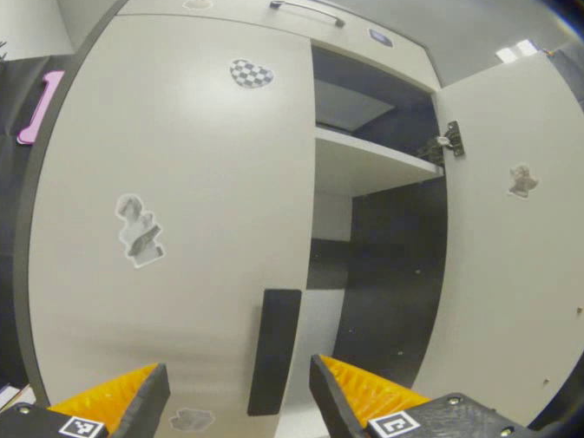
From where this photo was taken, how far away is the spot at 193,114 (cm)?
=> 24 cm.
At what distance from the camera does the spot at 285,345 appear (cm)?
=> 21 cm.
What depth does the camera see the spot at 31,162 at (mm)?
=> 168 mm.
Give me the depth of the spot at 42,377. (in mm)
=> 147 mm.
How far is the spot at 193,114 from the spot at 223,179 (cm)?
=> 8 cm.
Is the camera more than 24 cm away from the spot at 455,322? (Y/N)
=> Y.
